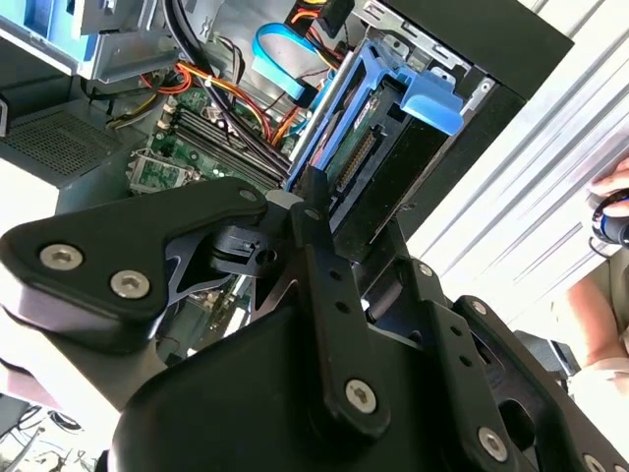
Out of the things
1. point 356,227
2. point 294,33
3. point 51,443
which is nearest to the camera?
point 356,227

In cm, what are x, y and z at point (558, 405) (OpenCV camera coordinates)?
(5.7, 4.0, 8.9)

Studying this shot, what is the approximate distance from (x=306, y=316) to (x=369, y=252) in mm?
69

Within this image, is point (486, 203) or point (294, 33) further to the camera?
point (486, 203)

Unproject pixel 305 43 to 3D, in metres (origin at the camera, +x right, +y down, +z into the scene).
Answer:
(-0.006, -0.136, 0.276)

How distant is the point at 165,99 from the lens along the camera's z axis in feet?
1.360

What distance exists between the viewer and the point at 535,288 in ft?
1.606

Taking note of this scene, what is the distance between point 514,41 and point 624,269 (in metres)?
0.635

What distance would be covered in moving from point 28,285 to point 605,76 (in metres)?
0.468

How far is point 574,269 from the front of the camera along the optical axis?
0.467 metres

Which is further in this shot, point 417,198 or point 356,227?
point 417,198

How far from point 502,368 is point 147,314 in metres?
0.088

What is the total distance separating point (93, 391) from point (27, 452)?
3093 mm

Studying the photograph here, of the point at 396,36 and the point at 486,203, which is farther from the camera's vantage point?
the point at 486,203

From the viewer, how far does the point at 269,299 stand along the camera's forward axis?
0.108m

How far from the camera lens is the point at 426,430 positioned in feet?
0.240

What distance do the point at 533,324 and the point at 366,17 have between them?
49.6 cm

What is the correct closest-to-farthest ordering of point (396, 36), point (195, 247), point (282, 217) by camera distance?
1. point (195, 247)
2. point (282, 217)
3. point (396, 36)

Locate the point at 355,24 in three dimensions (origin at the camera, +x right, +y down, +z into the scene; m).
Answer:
(0.038, -0.190, 0.351)

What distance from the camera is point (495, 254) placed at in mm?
472

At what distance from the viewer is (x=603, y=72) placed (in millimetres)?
362

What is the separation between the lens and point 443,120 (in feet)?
0.382

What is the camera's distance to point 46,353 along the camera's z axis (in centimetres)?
6.6
